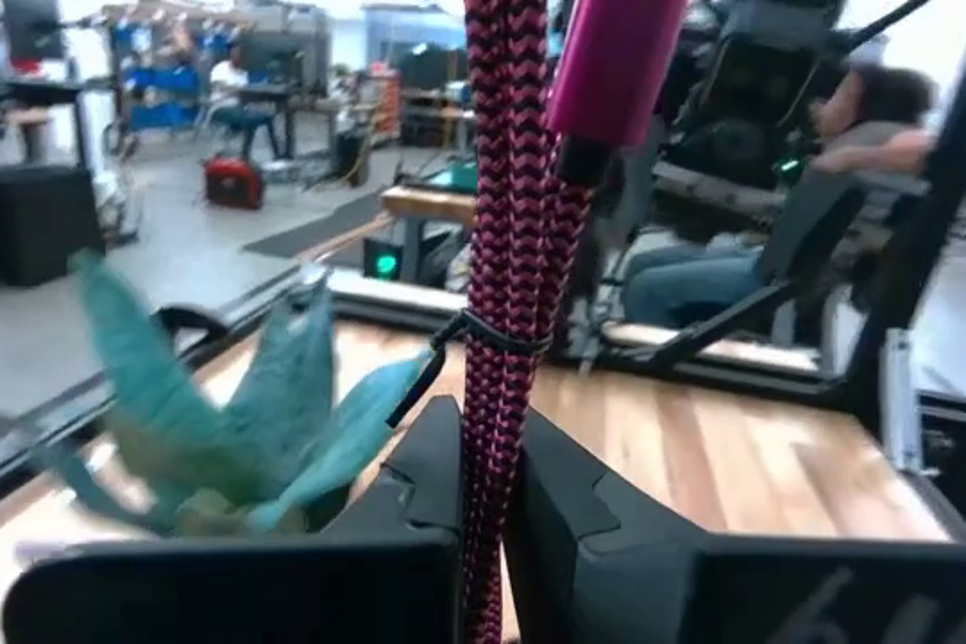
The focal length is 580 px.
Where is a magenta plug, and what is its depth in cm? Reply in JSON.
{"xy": [623, 34], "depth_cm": 6.4}
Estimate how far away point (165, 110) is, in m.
5.23
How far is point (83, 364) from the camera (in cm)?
229.2
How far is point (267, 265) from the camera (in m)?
3.50
